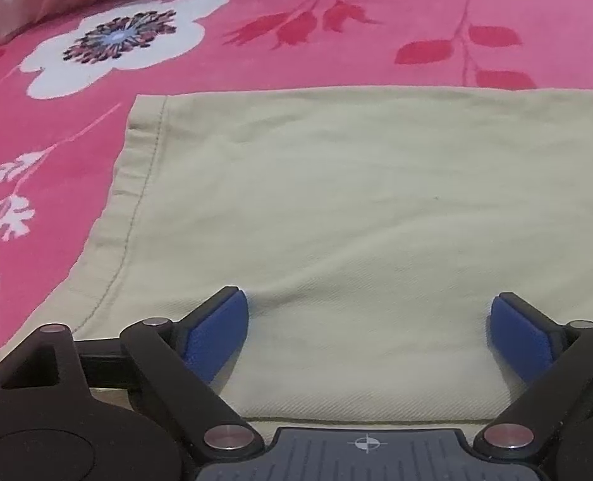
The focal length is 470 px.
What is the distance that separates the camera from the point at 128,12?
499mm

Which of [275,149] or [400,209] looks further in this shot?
[275,149]

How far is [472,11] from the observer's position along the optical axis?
0.381 m

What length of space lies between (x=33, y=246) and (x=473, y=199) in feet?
0.722

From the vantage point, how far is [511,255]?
0.518 feet

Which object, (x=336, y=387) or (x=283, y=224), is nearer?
(x=336, y=387)

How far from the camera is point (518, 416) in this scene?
0.066 meters

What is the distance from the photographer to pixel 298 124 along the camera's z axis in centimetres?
22.1

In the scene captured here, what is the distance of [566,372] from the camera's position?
0.075 meters

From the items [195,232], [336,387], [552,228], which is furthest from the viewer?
[195,232]

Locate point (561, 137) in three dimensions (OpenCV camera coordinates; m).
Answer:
(0.131, -0.050, 0.206)

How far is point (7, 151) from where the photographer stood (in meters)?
0.312

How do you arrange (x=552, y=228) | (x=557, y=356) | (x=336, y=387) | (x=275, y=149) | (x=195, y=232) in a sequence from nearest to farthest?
(x=557, y=356)
(x=336, y=387)
(x=552, y=228)
(x=195, y=232)
(x=275, y=149)

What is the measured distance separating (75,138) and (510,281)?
0.962 ft

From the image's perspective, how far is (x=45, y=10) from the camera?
1.713 ft

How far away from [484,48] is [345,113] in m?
0.186

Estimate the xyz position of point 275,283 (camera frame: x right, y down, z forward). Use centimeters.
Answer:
(-0.7, 1.5, 16.5)

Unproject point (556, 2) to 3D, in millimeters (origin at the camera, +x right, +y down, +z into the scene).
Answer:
(254, -235, 377)

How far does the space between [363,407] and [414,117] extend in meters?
0.143

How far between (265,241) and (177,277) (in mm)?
36

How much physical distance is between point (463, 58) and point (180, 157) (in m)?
0.233

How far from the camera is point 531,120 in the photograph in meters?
0.215

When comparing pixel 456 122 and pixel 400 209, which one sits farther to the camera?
pixel 456 122
